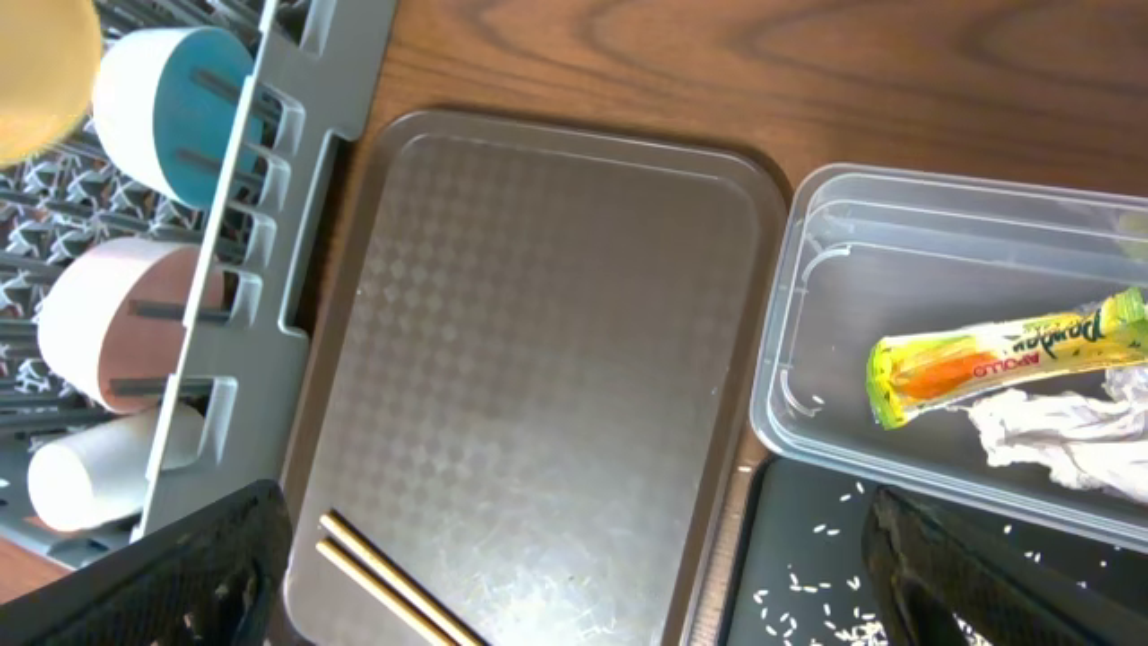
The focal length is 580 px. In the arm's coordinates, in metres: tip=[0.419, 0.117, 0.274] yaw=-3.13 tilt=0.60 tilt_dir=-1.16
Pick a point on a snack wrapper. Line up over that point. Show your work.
Snack wrapper: at (935, 368)
Spot straight below the gripper: (688, 429)
Error right in the picture ≈ 0.131 m
Error up in the picture ≈ 0.035 m
Picture right, in the arm's axes = (cos(yaw), sin(yaw)) = (cos(-3.13), sin(-3.13)) = (-1.000, -0.012)
Picture up, in the arm's axes = (-sin(yaw), cos(yaw)) = (0.012, -1.000)
Move = error right × picture right + error up × picture up = 0.131 × (-1.000, -0.012) + 0.035 × (0.012, -1.000) = (-0.131, -0.037) m
New position = tip + move = (0.419, 0.117) + (-0.131, -0.037) = (0.288, 0.080) m
Distance to move = √((-0.131)² + (-0.037)²) = 0.136 m
Lined up before moving (within 0.02 m)? 0.136 ≥ 0.02, so no
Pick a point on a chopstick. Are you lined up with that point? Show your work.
Chopstick: at (372, 558)
Spot straight below the gripper: (688, 429)
Error right in the picture ≈ -0.221 m
Error up in the picture ≈ -0.094 m
Picture right, in the arm's axes = (cos(yaw), sin(yaw)) = (cos(-3.13), sin(-3.13)) = (-1.000, -0.012)
Picture up, in the arm's axes = (-sin(yaw), cos(yaw)) = (0.012, -1.000)
Move = error right × picture right + error up × picture up = -0.221 × (-1.000, -0.012) + (-0.094) × (0.012, -1.000) = (0.220, 0.097) m
New position = tip + move = (0.419, 0.117) + (0.220, 0.097) = (0.639, 0.214) m
Distance to move = √(0.220² + 0.097²) = 0.240 m
Lined up (within 0.02 m)? 0.240 ≥ 0.02, so no
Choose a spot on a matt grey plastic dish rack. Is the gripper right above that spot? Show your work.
Matt grey plastic dish rack: at (316, 70)
Spot straight below the gripper: (688, 429)
Error right in the picture ≈ -0.240 m
Error up in the picture ≈ 0.241 m
Picture right, in the arm's axes = (cos(yaw), sin(yaw)) = (cos(-3.13), sin(-3.13)) = (-1.000, -0.012)
Picture up, in the arm's axes = (-sin(yaw), cos(yaw)) = (0.012, -1.000)
Move = error right × picture right + error up × picture up = -0.240 × (-1.000, -0.012) + 0.241 × (0.012, -1.000) = (0.243, -0.238) m
New position = tip + move = (0.419, 0.117) + (0.243, -0.238) = (0.662, -0.121) m
Distance to move = √(0.243² + (-0.238)²) = 0.340 m
Lined up (within 0.02 m)? 0.340 ≥ 0.02, so no
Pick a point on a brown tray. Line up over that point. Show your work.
Brown tray: at (528, 388)
Spot straight below the gripper: (688, 429)
Error right in the picture ≈ -0.106 m
Error up in the picture ≈ 0.026 m
Picture right, in the arm's axes = (cos(yaw), sin(yaw)) = (cos(-3.13), sin(-3.13)) = (-1.000, -0.012)
Picture up, in the arm's axes = (-sin(yaw), cos(yaw)) = (0.012, -1.000)
Move = error right × picture right + error up × picture up = -0.106 × (-1.000, -0.012) + 0.026 × (0.012, -1.000) = (0.106, -0.025) m
New position = tip + move = (0.419, 0.117) + (0.106, -0.025) = (0.525, 0.092) m
Distance to move = √(0.106² + (-0.025)²) = 0.109 m
Lined up before moving (within 0.02 m)? 0.109 ≥ 0.02, so no
